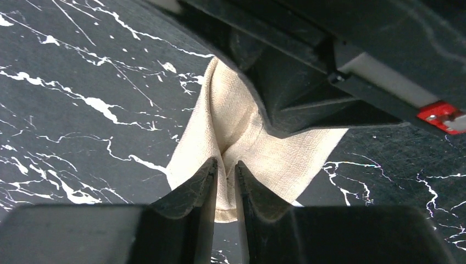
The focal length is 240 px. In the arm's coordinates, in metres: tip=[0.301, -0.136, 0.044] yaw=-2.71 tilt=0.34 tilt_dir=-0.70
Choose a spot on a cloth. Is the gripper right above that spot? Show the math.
Cloth: pixel (225, 135)
Where the gripper would land: (227, 153)
Error right in the image ≈ -0.002 m
Error up in the image ≈ 0.012 m
Image right, in the arm's axes = (cos(yaw), sin(yaw)) = (cos(-2.71), sin(-2.71)) = (-0.908, -0.418)
Image up, in the arm's axes = (-sin(yaw), cos(yaw)) = (0.418, -0.908)
Move = error right × image right + error up × image up = -0.002 × (-0.908, -0.418) + 0.012 × (0.418, -0.908) = (0.007, -0.010) m
New position = tip + move = (0.301, -0.136) + (0.007, -0.010) = (0.308, -0.146) m
Length of the move = √(0.007² + (-0.010)²) = 0.012 m
Lined up (within 0.02 m)? 0.012 < 0.02, so yes
